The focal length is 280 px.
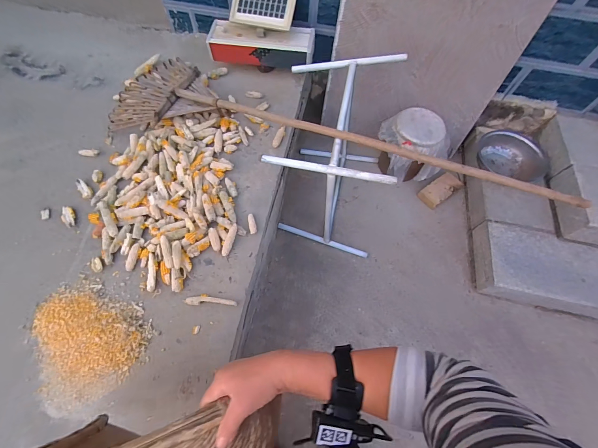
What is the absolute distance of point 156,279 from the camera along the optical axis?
3.137 feet

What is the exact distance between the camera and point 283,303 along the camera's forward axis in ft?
4.01

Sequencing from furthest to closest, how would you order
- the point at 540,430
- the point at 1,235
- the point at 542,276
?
the point at 542,276
the point at 1,235
the point at 540,430

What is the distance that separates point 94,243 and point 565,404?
1855 millimetres

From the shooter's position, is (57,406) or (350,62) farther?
(350,62)

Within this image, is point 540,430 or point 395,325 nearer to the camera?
point 540,430

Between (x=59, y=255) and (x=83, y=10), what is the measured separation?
51.01 inches

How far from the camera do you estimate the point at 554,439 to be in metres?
0.20

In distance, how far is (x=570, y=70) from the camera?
1144 mm

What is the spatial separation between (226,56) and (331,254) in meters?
0.99

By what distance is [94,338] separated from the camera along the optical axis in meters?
0.86

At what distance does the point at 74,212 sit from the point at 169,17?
3.330 ft

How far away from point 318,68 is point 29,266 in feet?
4.22

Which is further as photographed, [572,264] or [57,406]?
[572,264]

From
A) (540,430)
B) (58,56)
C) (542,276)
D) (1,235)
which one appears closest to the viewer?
(540,430)

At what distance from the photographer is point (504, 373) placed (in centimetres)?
114.5

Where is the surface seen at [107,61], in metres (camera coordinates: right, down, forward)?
(-0.887, -0.751, 1.314)

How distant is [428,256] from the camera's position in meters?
1.36

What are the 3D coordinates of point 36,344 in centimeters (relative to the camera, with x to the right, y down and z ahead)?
(-81.9, 37.6, 88.5)

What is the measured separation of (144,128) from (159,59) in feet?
1.28

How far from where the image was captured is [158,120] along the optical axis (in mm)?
1104

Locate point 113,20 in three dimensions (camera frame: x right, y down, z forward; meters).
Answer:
(-0.927, -1.018, 1.418)

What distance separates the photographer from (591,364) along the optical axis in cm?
112.1
